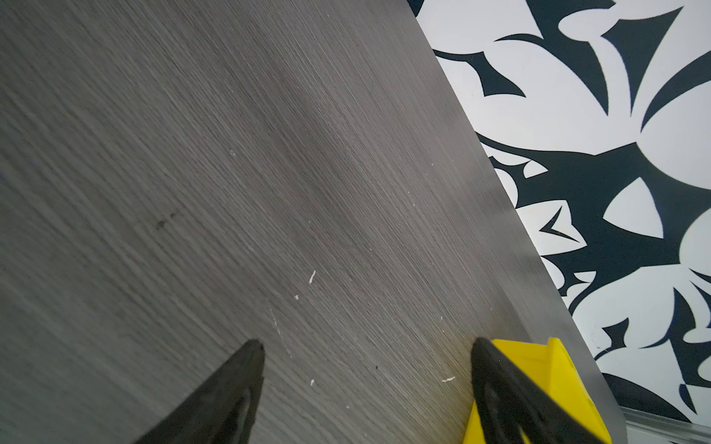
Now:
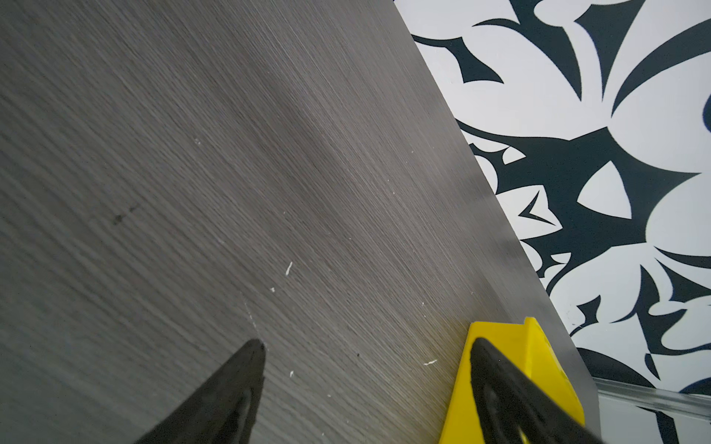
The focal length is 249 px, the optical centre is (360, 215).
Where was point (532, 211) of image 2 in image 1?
[554, 226]
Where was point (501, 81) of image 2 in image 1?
[523, 95]
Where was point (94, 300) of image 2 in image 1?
[136, 300]
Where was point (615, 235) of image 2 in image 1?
[644, 255]
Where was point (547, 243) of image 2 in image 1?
[569, 260]
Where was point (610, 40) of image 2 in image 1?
[640, 54]
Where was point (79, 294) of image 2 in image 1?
[124, 294]
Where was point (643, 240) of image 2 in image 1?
[677, 261]
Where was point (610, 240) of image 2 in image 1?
[639, 260]
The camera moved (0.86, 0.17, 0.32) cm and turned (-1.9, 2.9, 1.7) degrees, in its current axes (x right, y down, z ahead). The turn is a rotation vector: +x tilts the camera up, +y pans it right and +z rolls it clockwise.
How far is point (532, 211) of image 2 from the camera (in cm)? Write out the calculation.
Match in image 1: (554, 226)
Lens distortion: small
Without the rotation = (554, 226) rotated by (1.9, -2.9, -1.7) degrees = (535, 212)
Parallax in x = 535 - 532 = 3 px, too small to triangulate
Estimated depth ≈ 52.1 cm
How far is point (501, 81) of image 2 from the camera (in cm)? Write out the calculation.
Match in image 1: (523, 95)
Lens distortion: small, but non-square pixels can throw off triangulation
Estimated depth ≈ 41.3 cm
